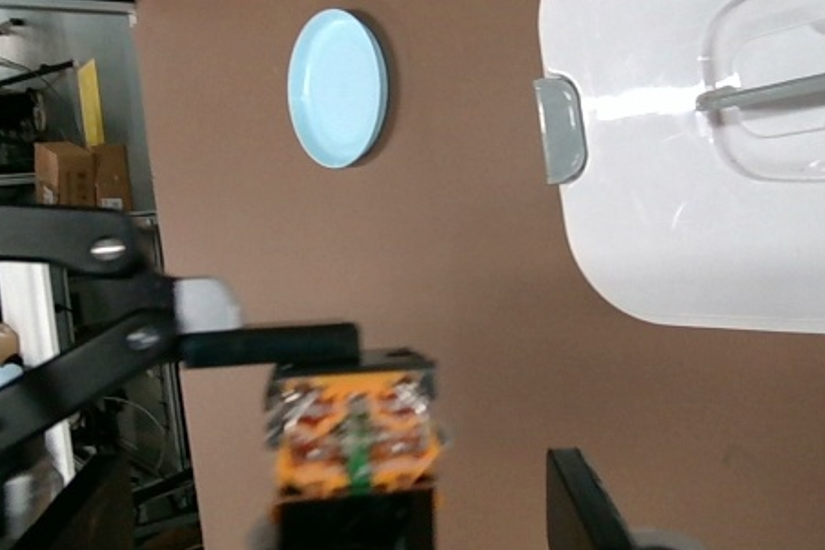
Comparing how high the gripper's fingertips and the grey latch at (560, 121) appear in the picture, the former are lower.
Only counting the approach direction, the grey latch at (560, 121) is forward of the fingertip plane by 27.0 centimetres.
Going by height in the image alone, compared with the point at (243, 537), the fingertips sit higher.
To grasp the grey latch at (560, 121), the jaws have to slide right.
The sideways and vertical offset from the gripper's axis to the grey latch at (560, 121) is 11.8 centimetres to the right and 8.0 centimetres up.
